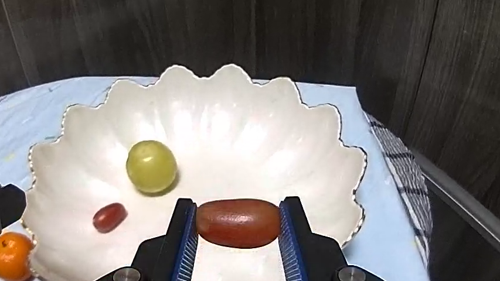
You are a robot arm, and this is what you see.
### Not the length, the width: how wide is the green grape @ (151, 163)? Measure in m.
0.046 m

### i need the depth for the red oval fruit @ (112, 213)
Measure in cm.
29.3 cm

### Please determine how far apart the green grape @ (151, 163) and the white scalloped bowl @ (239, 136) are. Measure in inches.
4.0 in

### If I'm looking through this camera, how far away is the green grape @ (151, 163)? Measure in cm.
31.0 cm

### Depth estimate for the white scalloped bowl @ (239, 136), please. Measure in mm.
372 mm

